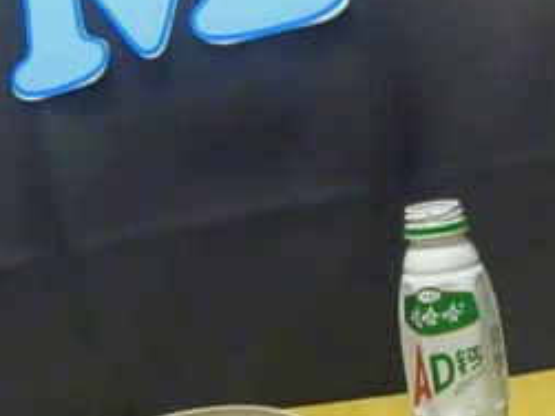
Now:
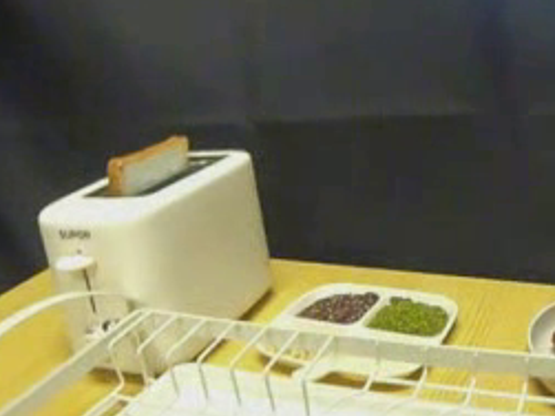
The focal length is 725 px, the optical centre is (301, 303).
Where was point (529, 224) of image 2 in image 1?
[97, 362]
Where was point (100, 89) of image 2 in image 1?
out of view
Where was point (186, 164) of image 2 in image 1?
out of view
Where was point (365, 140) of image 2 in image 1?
out of view
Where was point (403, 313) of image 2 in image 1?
out of view
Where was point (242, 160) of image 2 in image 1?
out of view
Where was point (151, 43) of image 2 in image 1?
out of view
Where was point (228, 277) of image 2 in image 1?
out of view
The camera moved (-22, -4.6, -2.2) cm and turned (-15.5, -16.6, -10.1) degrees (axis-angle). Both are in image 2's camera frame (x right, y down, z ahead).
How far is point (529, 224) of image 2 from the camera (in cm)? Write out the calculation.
In image 1: (97, 362)
Lens distortion: too large to triangulate
Depth ≈ 70.7 cm
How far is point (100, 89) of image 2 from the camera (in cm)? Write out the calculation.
In image 1: out of view, so can't triangulate
Depth ≈ 85.0 cm
